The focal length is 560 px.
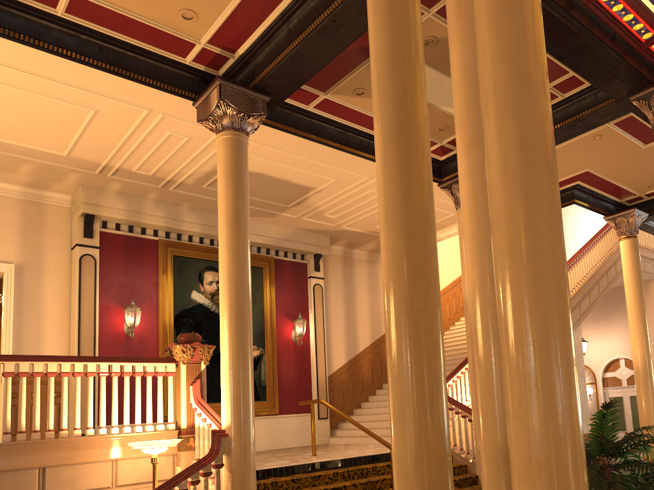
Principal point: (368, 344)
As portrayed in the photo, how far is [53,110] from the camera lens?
721cm

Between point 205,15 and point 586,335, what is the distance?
1630cm

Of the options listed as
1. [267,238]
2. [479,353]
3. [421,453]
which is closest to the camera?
[421,453]

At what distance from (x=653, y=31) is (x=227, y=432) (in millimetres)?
6410

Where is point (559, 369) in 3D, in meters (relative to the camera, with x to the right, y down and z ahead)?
(0.87, 0.12, 2.55)

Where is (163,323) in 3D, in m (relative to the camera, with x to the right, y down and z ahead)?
(-3.89, -0.39, 10.39)

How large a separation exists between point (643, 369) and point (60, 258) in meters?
11.1

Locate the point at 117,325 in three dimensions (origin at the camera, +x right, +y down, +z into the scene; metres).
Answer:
(-4.51, -0.32, 9.90)

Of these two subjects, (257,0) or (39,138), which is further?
(39,138)

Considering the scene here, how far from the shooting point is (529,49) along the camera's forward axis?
108 inches

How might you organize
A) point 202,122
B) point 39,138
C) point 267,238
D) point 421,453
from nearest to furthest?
point 421,453 < point 202,122 < point 39,138 < point 267,238

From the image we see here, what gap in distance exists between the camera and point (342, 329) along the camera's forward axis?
536 inches

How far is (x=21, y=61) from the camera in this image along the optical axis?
623cm

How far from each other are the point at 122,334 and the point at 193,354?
3769mm

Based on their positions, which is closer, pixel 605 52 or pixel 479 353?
pixel 479 353

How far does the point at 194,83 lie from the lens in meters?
6.45

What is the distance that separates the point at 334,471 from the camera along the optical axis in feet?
24.9

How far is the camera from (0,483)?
5.53 meters

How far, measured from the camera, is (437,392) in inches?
125

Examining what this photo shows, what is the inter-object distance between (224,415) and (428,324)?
3.38m

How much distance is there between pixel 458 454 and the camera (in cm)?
904

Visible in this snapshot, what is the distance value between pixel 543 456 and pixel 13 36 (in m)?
6.13

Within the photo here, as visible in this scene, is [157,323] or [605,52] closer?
[605,52]
